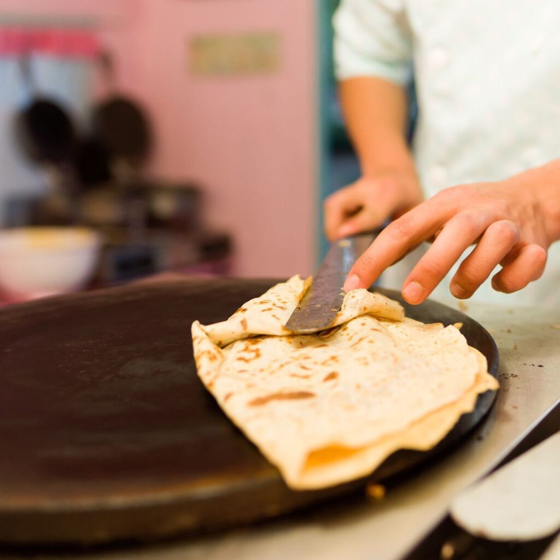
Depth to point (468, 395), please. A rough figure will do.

24 in or so.

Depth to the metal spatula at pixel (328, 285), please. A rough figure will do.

32 in or so.

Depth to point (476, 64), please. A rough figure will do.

44 in or so.

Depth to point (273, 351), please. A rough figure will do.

28 in or so.

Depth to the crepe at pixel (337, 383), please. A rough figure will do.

26 in or so.

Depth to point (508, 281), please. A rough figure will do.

31 in or so.

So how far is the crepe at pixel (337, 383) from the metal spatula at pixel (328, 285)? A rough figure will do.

That's roughly 7 in.

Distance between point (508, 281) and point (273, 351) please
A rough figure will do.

Approximately 9 in.

